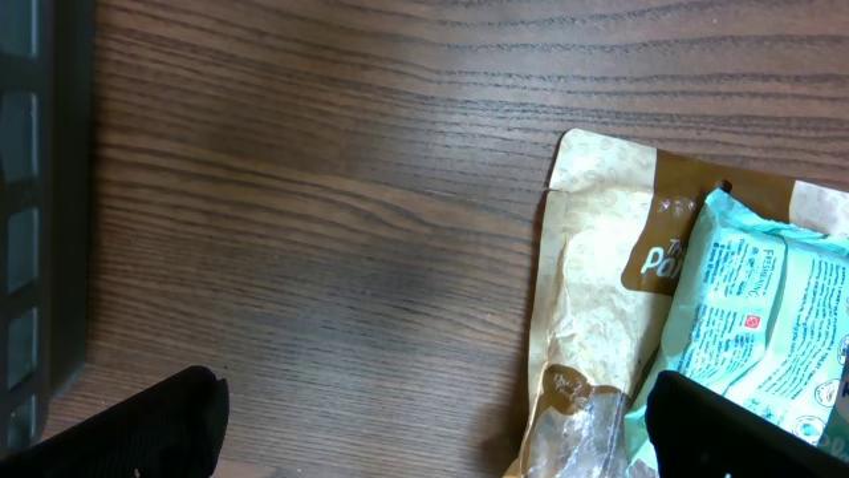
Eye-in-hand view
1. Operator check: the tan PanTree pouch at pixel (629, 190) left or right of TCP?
Right
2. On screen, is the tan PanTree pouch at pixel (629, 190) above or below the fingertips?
Above
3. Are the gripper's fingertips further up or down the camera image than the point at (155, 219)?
Down
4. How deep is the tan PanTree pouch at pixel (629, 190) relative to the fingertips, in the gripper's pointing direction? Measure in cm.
10.7 cm
